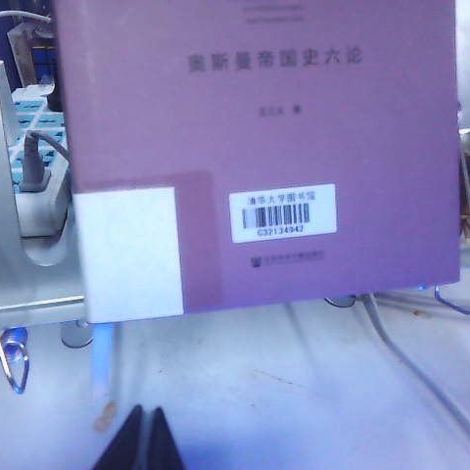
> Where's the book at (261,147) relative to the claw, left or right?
right
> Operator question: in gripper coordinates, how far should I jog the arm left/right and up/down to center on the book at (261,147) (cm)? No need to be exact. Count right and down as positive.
3, -3
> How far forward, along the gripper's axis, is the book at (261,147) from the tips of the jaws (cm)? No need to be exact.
9
